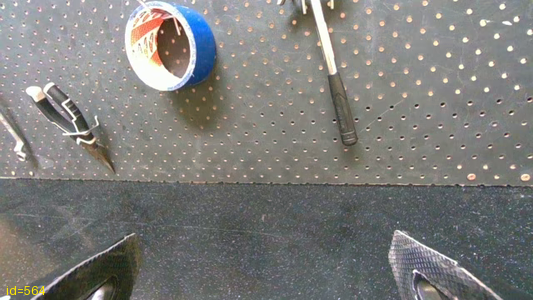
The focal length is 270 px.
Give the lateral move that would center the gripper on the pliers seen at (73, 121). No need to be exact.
Left 285 mm

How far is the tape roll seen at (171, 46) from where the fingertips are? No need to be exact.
323 mm

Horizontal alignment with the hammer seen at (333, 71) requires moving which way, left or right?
Right

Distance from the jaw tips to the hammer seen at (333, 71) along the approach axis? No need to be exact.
243 mm

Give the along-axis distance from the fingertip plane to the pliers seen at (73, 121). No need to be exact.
291 mm

